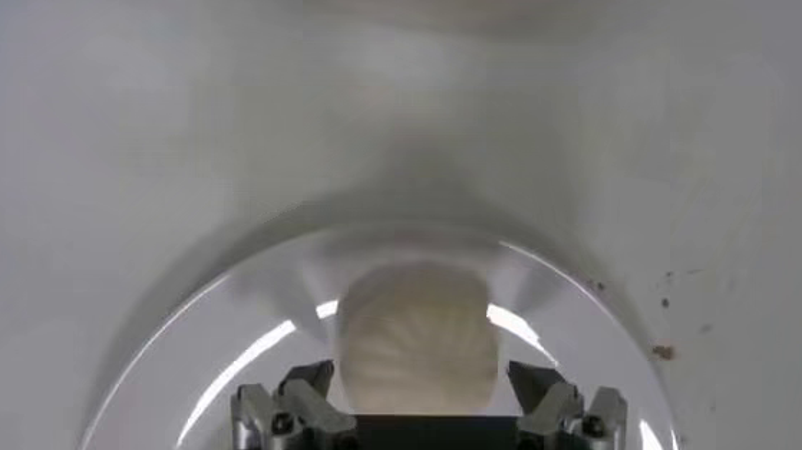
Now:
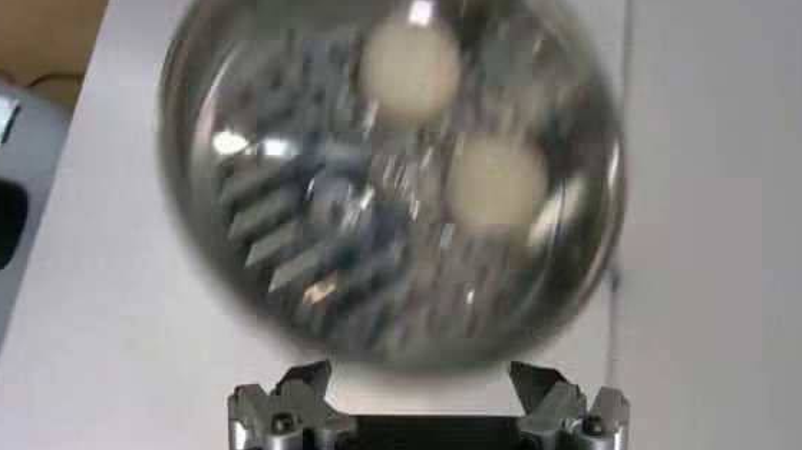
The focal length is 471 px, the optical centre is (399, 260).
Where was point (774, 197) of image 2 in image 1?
out of view
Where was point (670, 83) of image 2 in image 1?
out of view
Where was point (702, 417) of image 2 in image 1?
out of view
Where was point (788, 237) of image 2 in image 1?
out of view
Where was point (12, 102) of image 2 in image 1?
out of view
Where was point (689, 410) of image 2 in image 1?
out of view
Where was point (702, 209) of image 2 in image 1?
out of view
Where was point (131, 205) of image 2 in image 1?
out of view
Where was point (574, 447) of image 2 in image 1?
on the gripper
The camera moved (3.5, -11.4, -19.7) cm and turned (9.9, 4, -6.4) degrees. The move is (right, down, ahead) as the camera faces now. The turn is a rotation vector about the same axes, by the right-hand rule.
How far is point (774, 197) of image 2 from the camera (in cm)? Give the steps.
Match in image 1: out of view, so can't triangulate
Depth ≈ 50.7 cm
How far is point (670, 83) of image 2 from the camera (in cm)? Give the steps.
Match in image 1: out of view, so can't triangulate
Depth ≈ 53.9 cm
